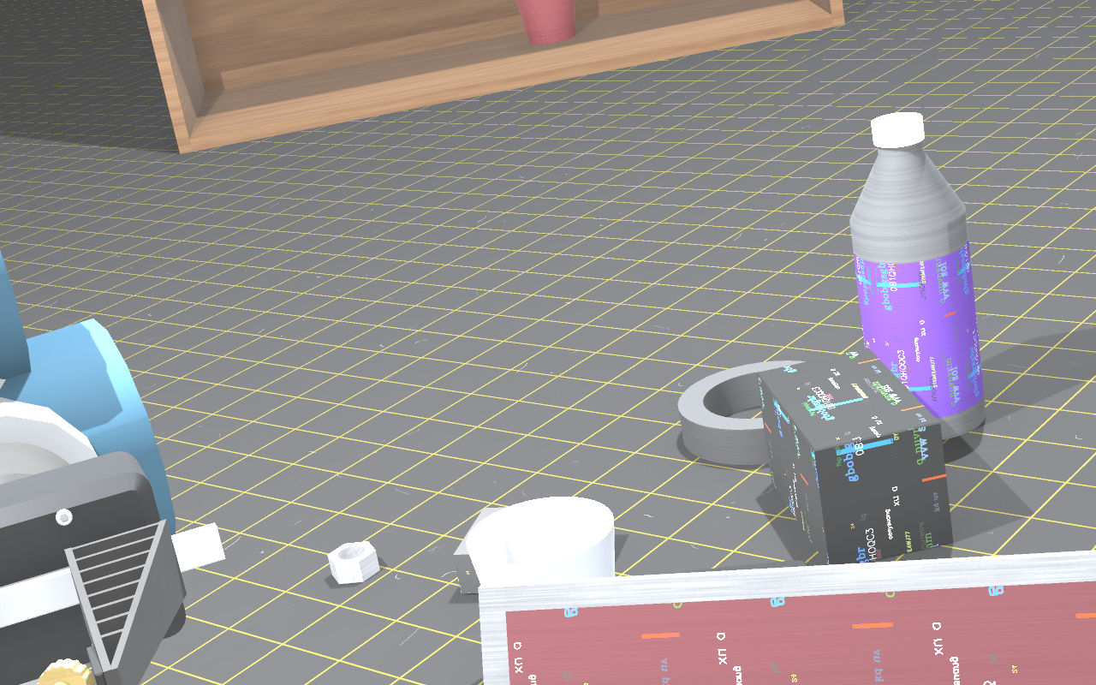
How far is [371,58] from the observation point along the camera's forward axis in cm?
251.1

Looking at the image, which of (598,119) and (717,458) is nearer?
(717,458)

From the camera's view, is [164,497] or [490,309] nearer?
[164,497]

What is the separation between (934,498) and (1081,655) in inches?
17.42

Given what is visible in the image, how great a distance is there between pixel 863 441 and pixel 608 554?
159 mm

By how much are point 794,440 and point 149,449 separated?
0.426 meters

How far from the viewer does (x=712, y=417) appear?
3.817 feet

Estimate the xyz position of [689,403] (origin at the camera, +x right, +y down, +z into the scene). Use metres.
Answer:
(0.091, 0.039, 1.190)

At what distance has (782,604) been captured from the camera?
582 mm

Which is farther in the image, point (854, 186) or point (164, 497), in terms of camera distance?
point (854, 186)

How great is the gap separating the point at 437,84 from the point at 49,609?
177.0cm

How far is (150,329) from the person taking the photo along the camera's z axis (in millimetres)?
1615

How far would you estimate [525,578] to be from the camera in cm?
90.0

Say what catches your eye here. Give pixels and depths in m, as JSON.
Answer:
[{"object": "nut", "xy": [354, 562], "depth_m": 1.083}, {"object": "bottle", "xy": [918, 276], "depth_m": 1.096}]

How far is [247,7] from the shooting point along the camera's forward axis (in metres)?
2.471

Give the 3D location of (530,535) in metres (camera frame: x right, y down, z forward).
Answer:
(-0.009, 0.100, 0.966)

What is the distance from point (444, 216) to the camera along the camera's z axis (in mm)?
1789

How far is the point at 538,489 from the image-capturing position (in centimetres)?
116.6
